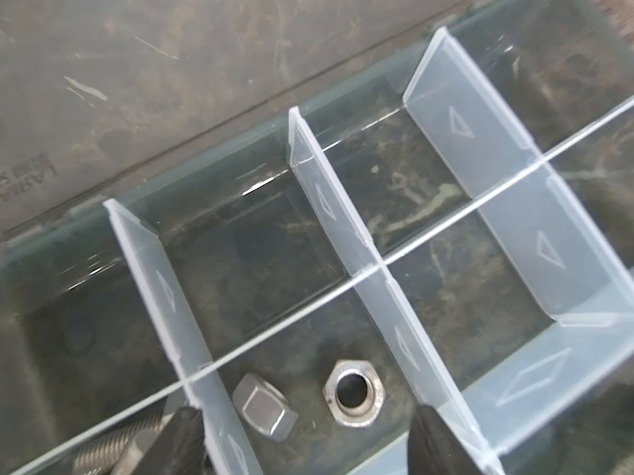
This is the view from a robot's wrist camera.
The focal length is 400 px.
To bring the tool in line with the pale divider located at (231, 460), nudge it left.
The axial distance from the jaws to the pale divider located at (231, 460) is 2 centimetres.
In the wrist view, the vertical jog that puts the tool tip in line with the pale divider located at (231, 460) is 4 centimetres down.
